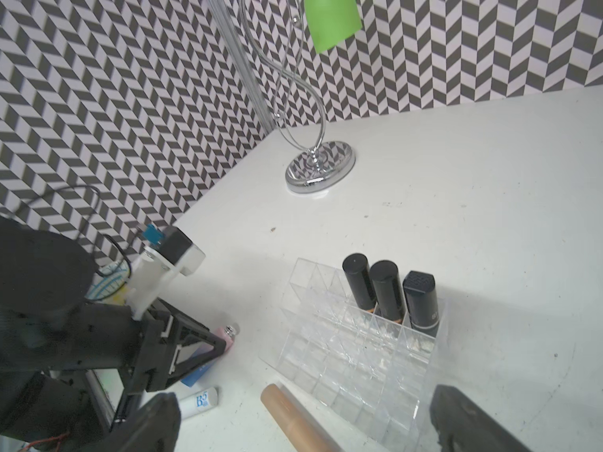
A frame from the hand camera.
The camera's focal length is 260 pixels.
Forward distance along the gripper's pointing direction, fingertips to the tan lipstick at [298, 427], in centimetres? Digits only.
7.5
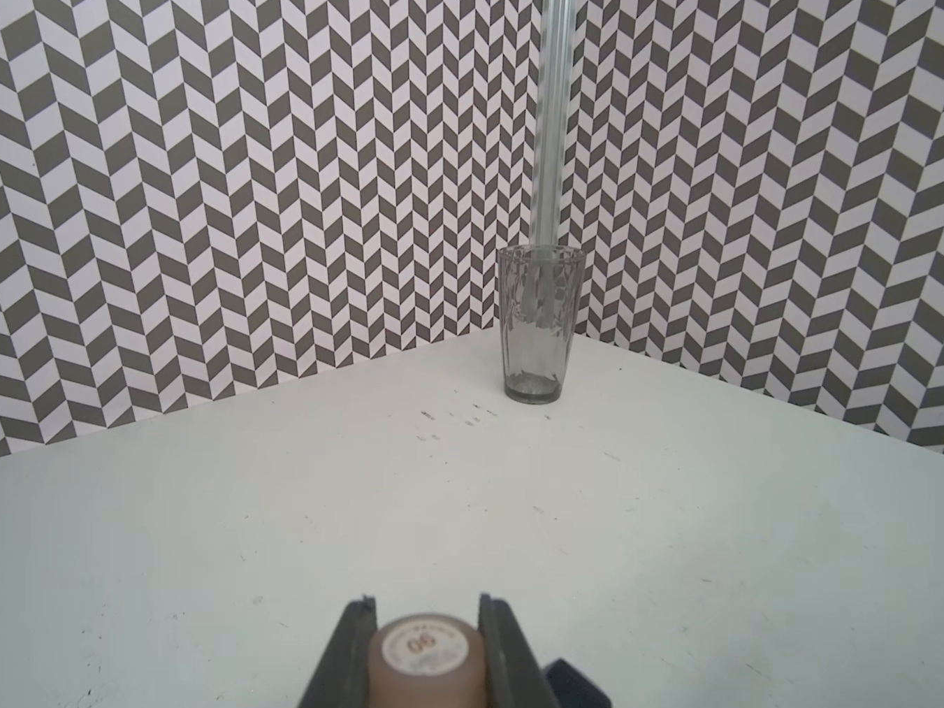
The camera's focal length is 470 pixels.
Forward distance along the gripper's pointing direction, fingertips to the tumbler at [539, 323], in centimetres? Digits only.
33.7
